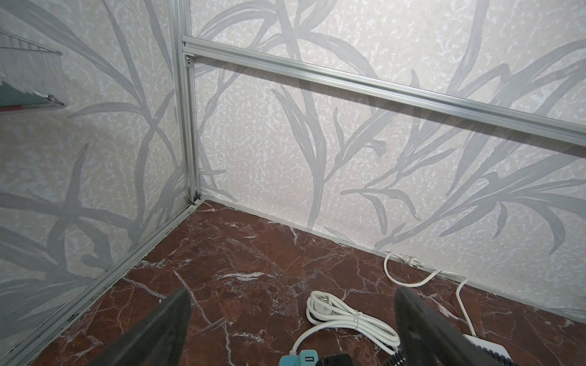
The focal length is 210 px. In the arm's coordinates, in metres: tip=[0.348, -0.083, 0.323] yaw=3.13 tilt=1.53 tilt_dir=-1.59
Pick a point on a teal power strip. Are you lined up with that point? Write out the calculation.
Teal power strip: pixel (306, 353)
Where the gripper would land if it went straight down: below the picture
Gap right in the picture ≈ 0.072 m
Gap up in the picture ≈ 0.086 m
Picture right, in the arm's axes = (cos(yaw), sin(yaw)) = (cos(3.13), sin(3.13)) = (-1.000, 0.012)
Picture up, in the arm's axes = (-sin(yaw), cos(yaw)) = (-0.012, -1.000)
Move = gap right × picture right + gap up × picture up = 0.072 × (-1.000, 0.012) + 0.086 × (-0.012, -1.000) = (-0.073, -0.085) m
Target = tip + move = (0.348, -0.083) + (-0.073, -0.085) = (0.275, -0.168) m
Distance to move = √((-0.073)² + (-0.085)²) = 0.112 m
Lined up (within 0.02 m)? 0.112 ≥ 0.02, so no
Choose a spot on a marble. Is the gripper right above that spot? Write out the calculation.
Marble: pixel (251, 266)
Where the gripper would land if it went straight down: below the picture
Gap right in the picture ≈ -0.027 m
Gap up in the picture ≈ 0.273 m
Picture right, in the arm's axes = (cos(yaw), sin(yaw)) = (cos(3.13), sin(3.13)) = (-1.000, 0.012)
Picture up, in the arm's axes = (-sin(yaw), cos(yaw)) = (-0.012, -1.000)
Move = gap right × picture right + gap up × picture up = -0.027 × (-1.000, 0.012) + 0.273 × (-0.012, -1.000) = (0.024, -0.273) m
Target = tip + move = (0.348, -0.083) + (0.024, -0.273) = (0.372, -0.356) m
Distance to move = √(0.024² + (-0.273)²) = 0.274 m
Lined up (within 0.02 m)? 0.274 ≥ 0.02, so no
